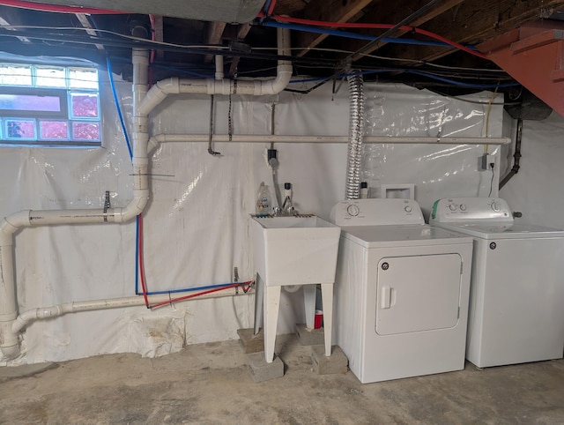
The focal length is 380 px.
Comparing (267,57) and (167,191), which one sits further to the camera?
(167,191)

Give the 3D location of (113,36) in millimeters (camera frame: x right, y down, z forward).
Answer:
(-944, -984, 2148)

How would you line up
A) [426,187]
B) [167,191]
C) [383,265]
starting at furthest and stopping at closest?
[426,187]
[167,191]
[383,265]

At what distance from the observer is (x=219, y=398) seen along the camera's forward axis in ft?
7.14

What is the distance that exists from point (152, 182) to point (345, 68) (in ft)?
5.03

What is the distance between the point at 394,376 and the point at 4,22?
2.84 m

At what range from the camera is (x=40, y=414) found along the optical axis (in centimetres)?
204

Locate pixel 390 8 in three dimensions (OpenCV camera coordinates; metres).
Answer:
(0.61, -1.15, 2.16)

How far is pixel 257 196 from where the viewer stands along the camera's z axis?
112 inches

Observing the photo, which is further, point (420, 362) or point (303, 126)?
point (303, 126)

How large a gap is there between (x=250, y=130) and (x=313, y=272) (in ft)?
3.84

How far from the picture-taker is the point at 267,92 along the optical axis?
2557mm

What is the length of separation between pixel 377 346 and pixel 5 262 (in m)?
2.36

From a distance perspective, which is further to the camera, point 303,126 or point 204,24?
point 303,126

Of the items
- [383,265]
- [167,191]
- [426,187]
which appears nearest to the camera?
[383,265]

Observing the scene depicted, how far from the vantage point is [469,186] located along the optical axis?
132 inches

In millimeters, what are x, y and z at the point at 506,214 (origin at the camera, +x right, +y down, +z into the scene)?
(1738, 17, 2977)

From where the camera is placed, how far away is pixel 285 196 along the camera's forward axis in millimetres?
2867

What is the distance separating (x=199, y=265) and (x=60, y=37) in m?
1.63

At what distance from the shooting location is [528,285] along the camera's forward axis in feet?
8.16

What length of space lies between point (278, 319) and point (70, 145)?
1940 millimetres

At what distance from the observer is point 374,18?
2.30m

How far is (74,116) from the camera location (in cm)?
267
